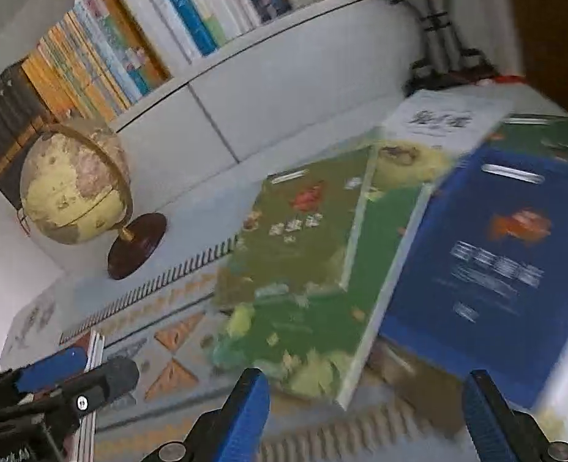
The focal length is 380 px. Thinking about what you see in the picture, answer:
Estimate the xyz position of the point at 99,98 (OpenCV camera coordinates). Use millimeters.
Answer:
(-343, -244, 598)

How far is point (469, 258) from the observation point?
270 mm

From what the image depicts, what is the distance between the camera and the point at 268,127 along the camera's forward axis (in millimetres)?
616

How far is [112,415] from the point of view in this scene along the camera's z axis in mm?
382

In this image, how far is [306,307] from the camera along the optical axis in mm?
326

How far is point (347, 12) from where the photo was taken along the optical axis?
0.491 metres

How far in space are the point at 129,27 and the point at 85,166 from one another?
25.5 cm

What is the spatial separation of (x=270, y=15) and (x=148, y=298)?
46.4cm

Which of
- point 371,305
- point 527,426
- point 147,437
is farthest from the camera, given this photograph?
point 147,437

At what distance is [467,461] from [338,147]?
0.423 metres

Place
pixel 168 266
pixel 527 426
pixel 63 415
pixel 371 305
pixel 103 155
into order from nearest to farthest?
1. pixel 527 426
2. pixel 63 415
3. pixel 371 305
4. pixel 103 155
5. pixel 168 266

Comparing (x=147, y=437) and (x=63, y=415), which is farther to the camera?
(x=147, y=437)

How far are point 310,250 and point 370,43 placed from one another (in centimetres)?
35.5

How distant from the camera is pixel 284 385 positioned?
281 mm

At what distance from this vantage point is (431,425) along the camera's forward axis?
21.4 cm

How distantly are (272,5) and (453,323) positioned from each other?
541 mm

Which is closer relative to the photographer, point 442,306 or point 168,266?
point 442,306

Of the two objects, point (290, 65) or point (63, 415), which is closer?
point (63, 415)

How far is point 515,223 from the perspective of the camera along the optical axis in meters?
0.267

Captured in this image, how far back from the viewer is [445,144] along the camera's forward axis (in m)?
0.395

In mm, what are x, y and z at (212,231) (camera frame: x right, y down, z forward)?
(-101, 0, 529)

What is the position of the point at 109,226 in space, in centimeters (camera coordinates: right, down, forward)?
(-27.3, -1.4, 54.4)

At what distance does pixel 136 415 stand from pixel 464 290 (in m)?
0.358
